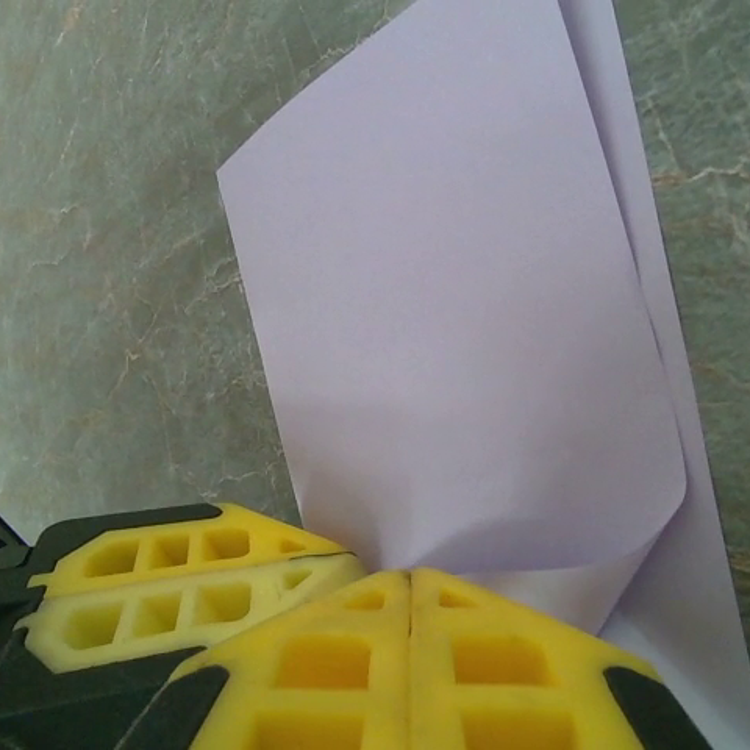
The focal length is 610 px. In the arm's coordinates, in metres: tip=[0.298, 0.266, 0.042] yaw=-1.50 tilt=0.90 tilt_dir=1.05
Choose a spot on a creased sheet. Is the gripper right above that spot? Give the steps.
Creased sheet: pixel (467, 383)
Where the gripper would land: (514, 564)
Error right in the image ~ -0.010 m
Error up in the image ~ 0.032 m
Image right, in the arm's axes = (cos(yaw), sin(yaw)) = (cos(-1.50), sin(-1.50)) = (0.071, -0.997)
Image up, in the arm's axes = (-sin(yaw), cos(yaw)) = (0.997, 0.071)
Move = error right * image right + error up * image up = -0.010 * (0.071, -0.997) + 0.032 * (0.997, 0.071) = (0.031, 0.012) m
New position = tip + move = (0.298, 0.266) + (0.031, 0.012) = (0.329, 0.278) m
Length of the move = sqrt(0.031**2 + 0.012**2) = 0.033 m
Lined up (within 0.02 m)? 0.033 >= 0.02, so no
